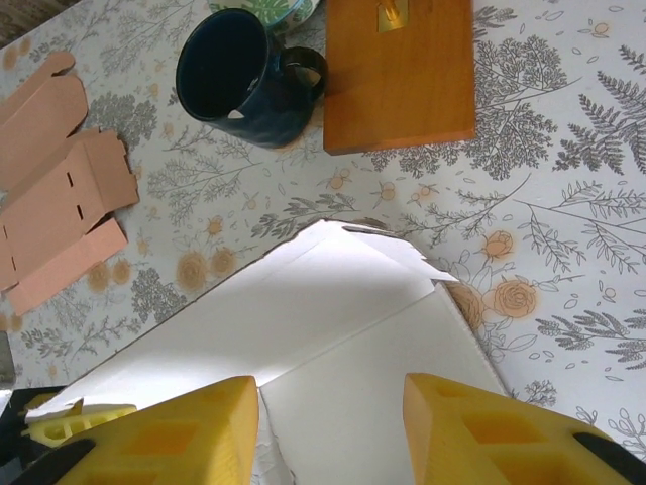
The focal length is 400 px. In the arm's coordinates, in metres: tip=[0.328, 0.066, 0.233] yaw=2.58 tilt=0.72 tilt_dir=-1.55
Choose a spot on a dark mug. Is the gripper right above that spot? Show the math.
Dark mug: at (240, 83)
Spot straight below the gripper: (458, 328)
Offset right in the image ≈ -0.173 m
Offset up in the image ≈ 0.220 m
Image right, in the arm's axes = (cos(yaw), sin(yaw)) = (cos(2.58), sin(2.58)) = (-0.846, 0.533)
Image up, in the arm's axes = (-sin(yaw), cos(yaw)) = (-0.533, -0.846)
Move = offset right * image right + offset up * image up = -0.173 * (-0.846, 0.533) + 0.220 * (-0.533, -0.846) = (0.029, -0.278) m
New position = tip + move = (0.328, 0.066) + (0.029, -0.278) = (0.357, -0.212) m
Distance to move = sqrt(0.029^2 + (-0.278)^2) = 0.280 m
Lined up (within 0.02 m)? 0.280 >= 0.02, so no
